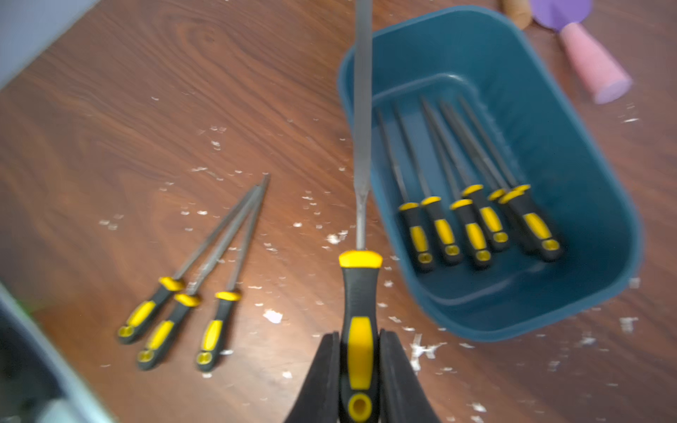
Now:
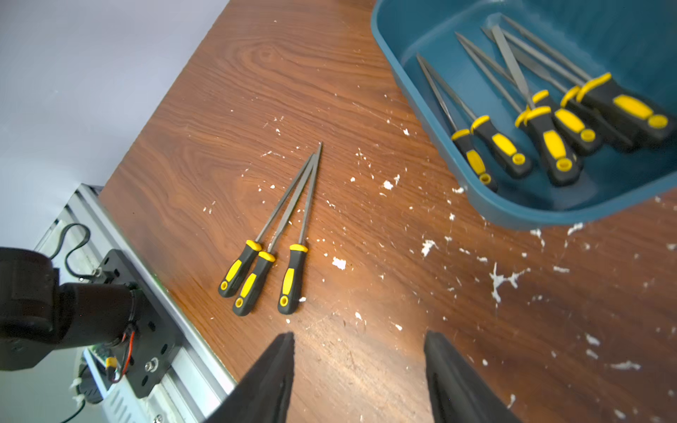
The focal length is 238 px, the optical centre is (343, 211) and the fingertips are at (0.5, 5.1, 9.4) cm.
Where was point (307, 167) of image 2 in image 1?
[249, 200]
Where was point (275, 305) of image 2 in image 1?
[193, 357]
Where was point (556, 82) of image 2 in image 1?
[488, 178]
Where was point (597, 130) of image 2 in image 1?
[510, 233]
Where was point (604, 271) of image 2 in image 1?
[497, 351]
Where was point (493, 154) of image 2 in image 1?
[432, 233]
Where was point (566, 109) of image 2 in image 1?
[490, 206]
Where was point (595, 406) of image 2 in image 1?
out of view
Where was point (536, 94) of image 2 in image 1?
[471, 186]
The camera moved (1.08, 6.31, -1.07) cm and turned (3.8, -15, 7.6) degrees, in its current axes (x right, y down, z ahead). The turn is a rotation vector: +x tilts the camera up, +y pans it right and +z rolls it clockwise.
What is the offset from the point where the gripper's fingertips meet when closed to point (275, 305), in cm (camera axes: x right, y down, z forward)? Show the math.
In image 1: (193, 357)
Lens distortion: small
With the camera's turn undone = (193, 357) rotated by (-3.8, 15, -7.6) degrees = (284, 376)
Shift in y = 376 − 305 = 71 px
Pixels from centre = 376 − 211 = 165 px
Depth = (focal length × move down − pixels from centre × move ahead) ÷ shift = (238 × 6.31 − 165 × (-1.07)) ÷ 71 = (1501.78 − (-176.55)) ÷ 71 = 1678.33 ÷ 71 = 23.6 cm
Right of the camera ≈ -6.8 cm
Down from the camera ≈ 8.7 cm
Offset = (right, down, depth) − fingertips = (-6.8, 8.7, 23.6) − (0.5, 5.1, 9.4) = (-7.3, 3.6, 14.2) cm
Would the fingertips close on that exact spot? no
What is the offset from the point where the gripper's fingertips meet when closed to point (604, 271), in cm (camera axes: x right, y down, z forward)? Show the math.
In image 1: (497, 351)
Lens distortion: small, but non-square pixels can throw off triangulation
Depth ≈ 16.5 cm
Right of the camera ≈ 18.1 cm
Down from the camera ≈ 3.9 cm
Offset = (right, down, depth) − fingertips = (18.1, 3.9, 16.5) − (0.5, 5.1, 9.4) = (17.6, -1.2, 7.1) cm
Would the fingertips close on that exact spot? no
